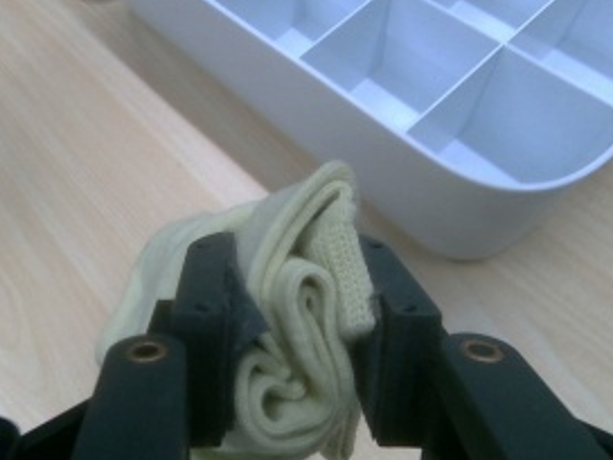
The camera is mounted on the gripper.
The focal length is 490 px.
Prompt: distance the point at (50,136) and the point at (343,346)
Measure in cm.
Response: 27.5

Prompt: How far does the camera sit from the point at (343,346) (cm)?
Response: 8.4

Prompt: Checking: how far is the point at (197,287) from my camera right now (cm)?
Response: 7.6

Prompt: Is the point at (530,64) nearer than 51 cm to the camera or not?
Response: Yes.

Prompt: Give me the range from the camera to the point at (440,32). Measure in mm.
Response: 245

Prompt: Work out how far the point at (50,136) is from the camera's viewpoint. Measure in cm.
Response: 28.9

